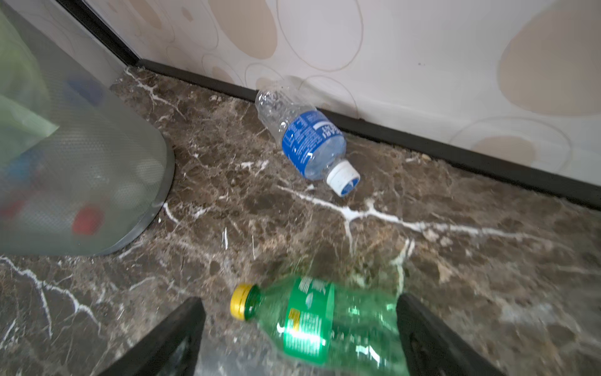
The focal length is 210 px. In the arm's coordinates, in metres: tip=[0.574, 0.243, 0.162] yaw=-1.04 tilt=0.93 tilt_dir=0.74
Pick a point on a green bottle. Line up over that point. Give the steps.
Green bottle: at (330, 325)
Where the gripper would land: (325, 298)
Gap right in the picture: about 0.003 m
Gap up in the picture: about -0.017 m
Picture right, in the arm's axes = (cos(yaw), sin(yaw)) = (cos(-1.04), sin(-1.04)) = (0.506, -0.862)
Picture up, in the arm's axes = (-sin(yaw), cos(yaw)) = (0.862, 0.506)
Move = gap right * picture right + gap up * picture up = 0.003 * (0.506, -0.862) + (-0.017) * (0.862, 0.506) = (-0.013, -0.011) m
Goal = tip + move = (0.574, 0.243) + (-0.013, -0.011) = (0.561, 0.232) m
Distance to move = sqrt((-0.013)^2 + (-0.011)^2) = 0.017 m
Lined up to begin with (within 0.02 m)? 0.017 < 0.02, so yes
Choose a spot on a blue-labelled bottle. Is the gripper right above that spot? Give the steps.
Blue-labelled bottle: at (311, 141)
Where the gripper would land: (325, 298)
Gap right in the picture: about -0.006 m
Gap up in the picture: about 0.137 m
Picture right, in the arm's axes = (cos(yaw), sin(yaw)) = (cos(-1.04), sin(-1.04)) = (0.506, -0.862)
Picture up, in the arm's axes = (-sin(yaw), cos(yaw)) = (0.862, 0.506)
Move = gap right * picture right + gap up * picture up = -0.006 * (0.506, -0.862) + 0.137 * (0.862, 0.506) = (0.115, 0.074) m
Goal = tip + move = (0.574, 0.243) + (0.115, 0.074) = (0.689, 0.317) m
Distance to move = sqrt(0.115^2 + 0.074^2) = 0.137 m
Lined up (within 0.02 m)? 0.137 >= 0.02, so no
